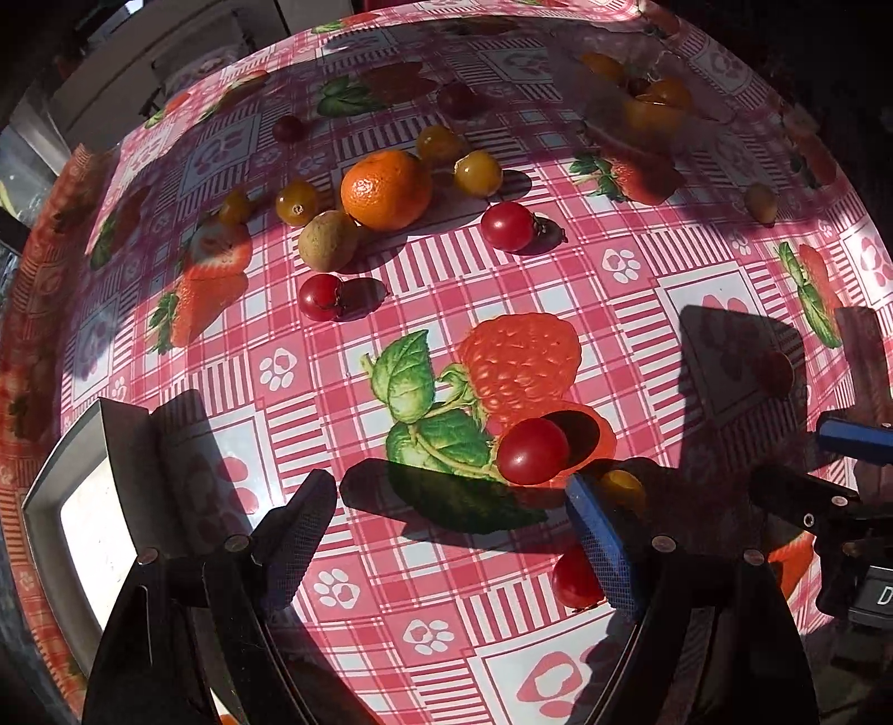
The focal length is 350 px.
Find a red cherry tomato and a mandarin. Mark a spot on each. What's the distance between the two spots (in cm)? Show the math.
Red cherry tomato: at (534, 452), depth: about 10.5 cm
Mandarin: at (385, 192), depth: about 11.7 cm
Gap across the image: about 10.8 cm
Depth gap = 11.7 - 10.5 = 1.2 cm
Straight-line distance = sqrt(gap across the image^2 + depth gap^2) = sqrt(10.8^2 + 1.2^2) = 10.9 cm
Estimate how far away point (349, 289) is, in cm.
14.1
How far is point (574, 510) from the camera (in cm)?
10.4
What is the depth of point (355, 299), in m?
0.14
